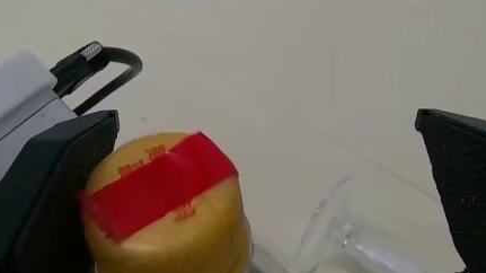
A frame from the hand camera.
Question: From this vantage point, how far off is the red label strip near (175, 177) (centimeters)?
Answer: 7.7 cm.

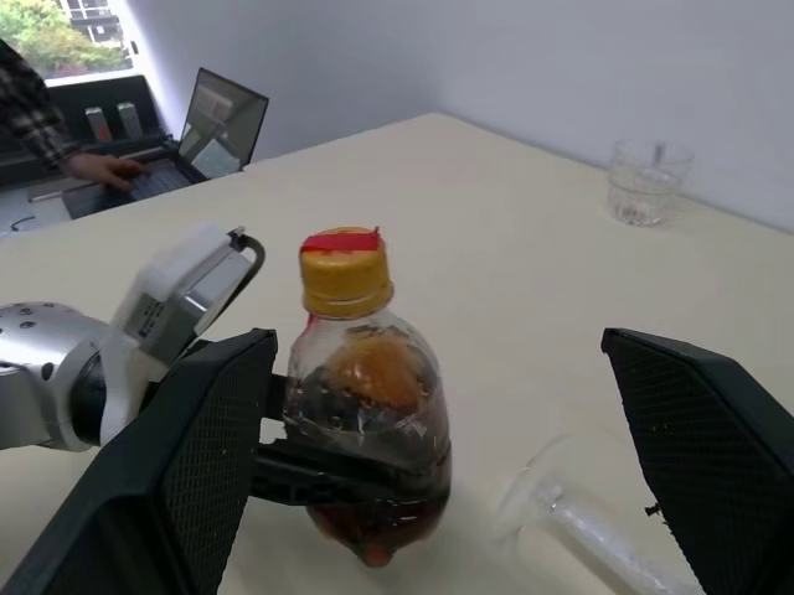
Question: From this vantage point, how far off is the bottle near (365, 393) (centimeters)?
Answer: 16.9 cm.

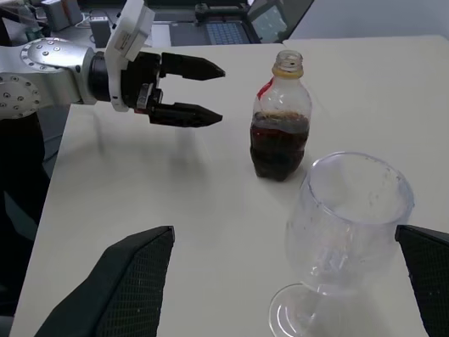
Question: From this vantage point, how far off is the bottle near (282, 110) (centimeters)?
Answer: 35.7 cm.

